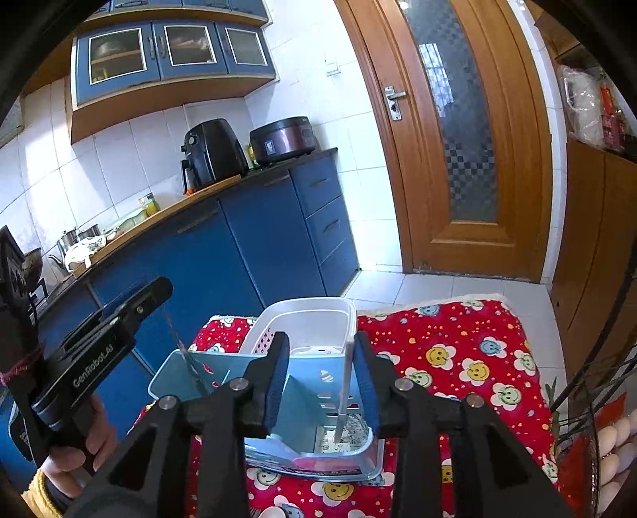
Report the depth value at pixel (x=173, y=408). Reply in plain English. That's 6.3 centimetres.
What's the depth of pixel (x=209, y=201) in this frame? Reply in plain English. Depth: 65.7 centimetres.
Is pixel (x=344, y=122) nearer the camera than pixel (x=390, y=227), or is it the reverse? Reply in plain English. Looks like pixel (x=344, y=122).
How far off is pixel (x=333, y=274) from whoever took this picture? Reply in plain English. About 130.6 centimetres.
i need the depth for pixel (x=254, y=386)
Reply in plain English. Maybe 8.0 centimetres.
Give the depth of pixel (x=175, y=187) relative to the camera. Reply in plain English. 98.3 centimetres, roughly.
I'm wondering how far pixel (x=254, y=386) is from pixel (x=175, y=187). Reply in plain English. About 122.2 centimetres, straight-line.
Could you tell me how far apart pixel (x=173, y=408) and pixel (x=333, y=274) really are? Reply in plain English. It's about 125.1 centimetres.
